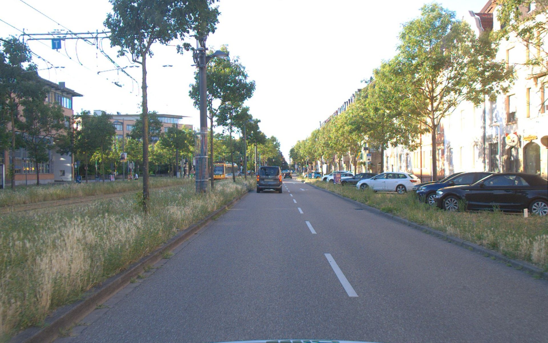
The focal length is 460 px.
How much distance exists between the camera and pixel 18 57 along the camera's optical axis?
24.7 m

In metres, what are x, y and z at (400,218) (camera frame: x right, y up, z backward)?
(4.00, -1.55, -15.12)

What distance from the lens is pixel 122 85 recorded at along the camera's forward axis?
22.0 meters

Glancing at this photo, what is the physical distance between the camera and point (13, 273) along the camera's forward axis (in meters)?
5.00

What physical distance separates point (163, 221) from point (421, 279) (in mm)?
5215

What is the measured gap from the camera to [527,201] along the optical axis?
14733 millimetres

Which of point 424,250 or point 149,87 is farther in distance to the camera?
point 149,87

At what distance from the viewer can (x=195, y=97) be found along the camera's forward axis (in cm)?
2417

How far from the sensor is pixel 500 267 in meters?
7.61

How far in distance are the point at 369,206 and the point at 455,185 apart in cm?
475

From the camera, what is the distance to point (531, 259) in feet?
25.2

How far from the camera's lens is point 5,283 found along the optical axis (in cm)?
456

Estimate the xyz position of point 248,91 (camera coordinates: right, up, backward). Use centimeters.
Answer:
(-159, 390, -2430)

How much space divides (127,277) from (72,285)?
3.70 feet

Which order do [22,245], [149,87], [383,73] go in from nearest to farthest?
[22,245] → [149,87] → [383,73]

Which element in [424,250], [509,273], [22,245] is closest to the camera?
[22,245]

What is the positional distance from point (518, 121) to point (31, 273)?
3434 cm

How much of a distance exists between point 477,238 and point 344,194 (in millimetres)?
18424

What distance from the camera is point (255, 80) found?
25007 mm

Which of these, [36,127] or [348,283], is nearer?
[348,283]

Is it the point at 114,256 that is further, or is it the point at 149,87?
the point at 149,87

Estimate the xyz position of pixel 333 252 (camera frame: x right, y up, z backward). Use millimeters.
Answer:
(1055, -1532, -8894)

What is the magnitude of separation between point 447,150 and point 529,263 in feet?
135
